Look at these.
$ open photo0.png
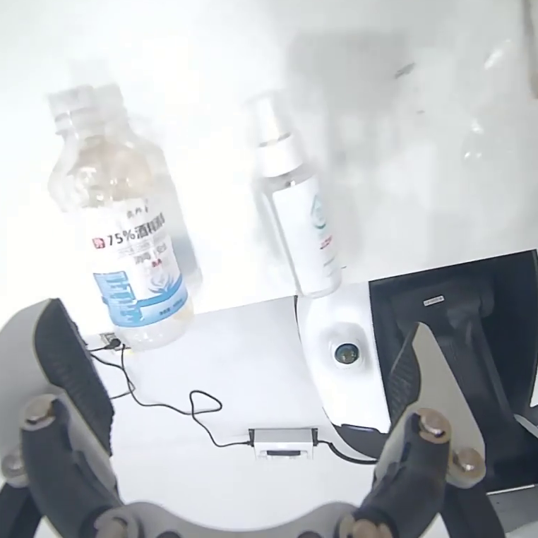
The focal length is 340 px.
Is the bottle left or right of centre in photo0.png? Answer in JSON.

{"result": "left"}

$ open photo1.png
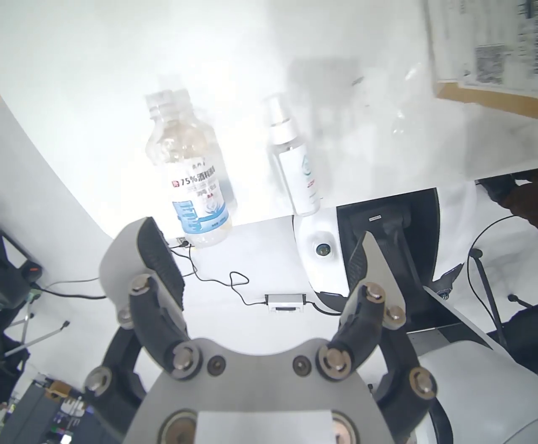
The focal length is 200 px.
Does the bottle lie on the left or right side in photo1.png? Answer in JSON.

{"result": "left"}

